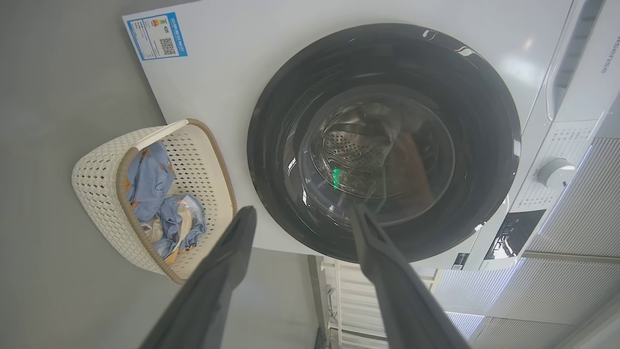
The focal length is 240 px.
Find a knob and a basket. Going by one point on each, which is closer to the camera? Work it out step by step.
Knob: at (556, 173), depth: about 39.6 cm
Basket: at (100, 170), depth: about 32.9 cm
Compare the depths: 32.9 < 39.6
Closer: basket
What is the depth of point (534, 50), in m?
0.315
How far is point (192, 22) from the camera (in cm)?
37.6
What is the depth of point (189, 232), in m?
0.505
